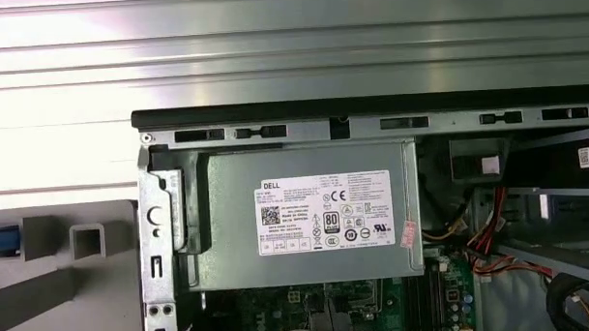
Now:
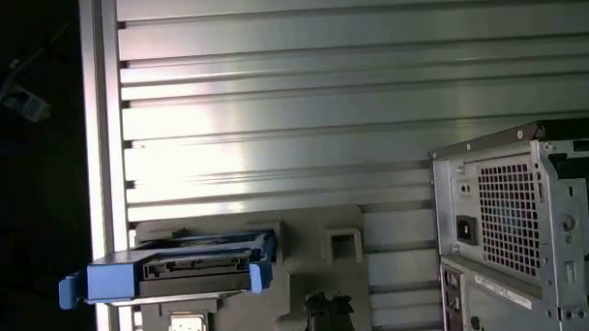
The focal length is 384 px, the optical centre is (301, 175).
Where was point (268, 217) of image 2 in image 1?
[40, 212]
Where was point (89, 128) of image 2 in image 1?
out of view
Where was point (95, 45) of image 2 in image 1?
out of view
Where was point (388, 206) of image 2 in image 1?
hidden
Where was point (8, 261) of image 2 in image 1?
out of view
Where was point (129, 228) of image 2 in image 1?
out of view
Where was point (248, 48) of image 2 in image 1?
[27, 43]
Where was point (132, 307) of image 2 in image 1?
out of view
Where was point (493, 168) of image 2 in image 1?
hidden
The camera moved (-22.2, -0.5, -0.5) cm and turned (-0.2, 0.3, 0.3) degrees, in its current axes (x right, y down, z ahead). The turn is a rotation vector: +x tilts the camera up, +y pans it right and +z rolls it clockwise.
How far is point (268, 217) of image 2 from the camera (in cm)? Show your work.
Same point in image 1: (40, 212)
Lens distortion: small
With the camera's turn undone = (40, 212) rotated by (0.2, -0.3, -0.3) degrees = (37, 212)
Parallax in x = 37 − 268 = -231 px
Pixels from centre = 37 − 301 = -264 px
Depth = (focal length × move right − pixels from centre × move ahead) ÷ parallax = (384 × (-22.2) − (-264) × (-0.5)) ÷ (-231) = (-8524.8 − 132) ÷ (-231) = -8656.8 ÷ (-231) = 37.5 cm
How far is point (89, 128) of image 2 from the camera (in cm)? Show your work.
Same point in image 1: out of view, so can't triangulate
Depth by eye ≈ 37.1 cm
